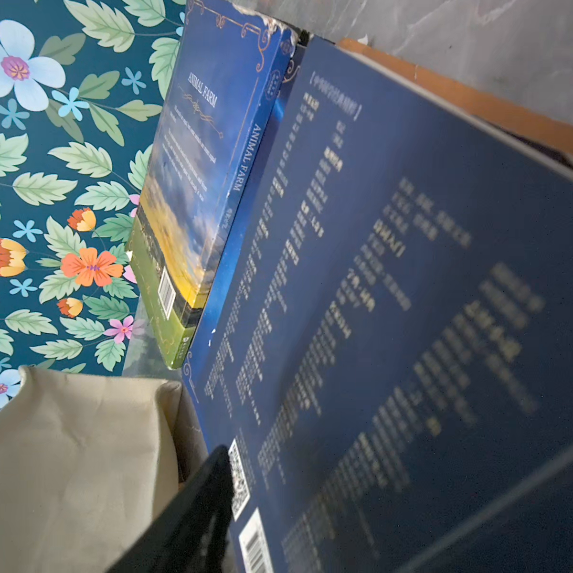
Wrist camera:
<question>Please state the horizontal and vertical adjustment that aligns the gripper's axis with the landscape-cover book at pixel column 194, row 175.
A: right by 3.2 inches and up by 2.1 inches
B: left by 3.2 inches and up by 2.1 inches
C: right by 3.2 inches and down by 2.1 inches
D: left by 3.2 inches and down by 2.1 inches</question>
<answer>B</answer>
<question>fingertips to the landscape-cover book at pixel column 194, row 175, forward component along the tool axis only?
A: 22.8 inches
B: 5.4 inches
C: 11.0 inches</question>
<answer>B</answer>
